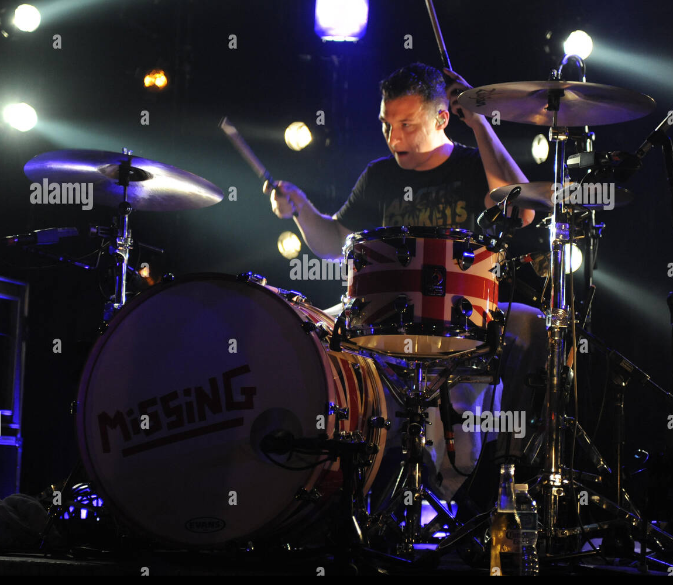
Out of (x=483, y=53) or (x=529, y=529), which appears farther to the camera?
(x=483, y=53)

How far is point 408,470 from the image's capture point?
292 centimetres

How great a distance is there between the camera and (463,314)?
110 inches

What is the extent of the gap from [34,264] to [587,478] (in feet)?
11.0

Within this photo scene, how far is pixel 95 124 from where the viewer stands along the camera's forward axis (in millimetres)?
5337

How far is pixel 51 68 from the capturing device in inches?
204

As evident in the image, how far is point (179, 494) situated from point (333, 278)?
2789mm

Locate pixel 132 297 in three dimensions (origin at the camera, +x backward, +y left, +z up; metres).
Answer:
(-2.94, 0.75, -0.02)

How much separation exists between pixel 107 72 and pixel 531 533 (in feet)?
13.9

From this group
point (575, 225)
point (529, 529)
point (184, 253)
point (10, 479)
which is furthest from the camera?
point (184, 253)

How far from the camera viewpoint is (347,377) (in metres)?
2.93

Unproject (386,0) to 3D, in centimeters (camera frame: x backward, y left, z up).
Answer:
(-551, -34, 200)

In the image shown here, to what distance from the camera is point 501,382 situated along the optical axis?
13.0 feet

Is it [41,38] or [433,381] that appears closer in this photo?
[433,381]

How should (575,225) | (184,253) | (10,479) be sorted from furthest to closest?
(184,253) → (10,479) → (575,225)

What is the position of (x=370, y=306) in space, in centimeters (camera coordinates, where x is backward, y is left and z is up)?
(-285, -12, -5)

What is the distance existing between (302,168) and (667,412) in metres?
2.88

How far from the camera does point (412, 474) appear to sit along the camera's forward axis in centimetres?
289

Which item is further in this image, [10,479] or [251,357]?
[10,479]

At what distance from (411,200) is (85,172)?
1.66 m

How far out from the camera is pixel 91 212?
5.31m

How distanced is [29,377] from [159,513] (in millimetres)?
2653

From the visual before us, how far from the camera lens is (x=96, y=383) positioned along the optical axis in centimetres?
281
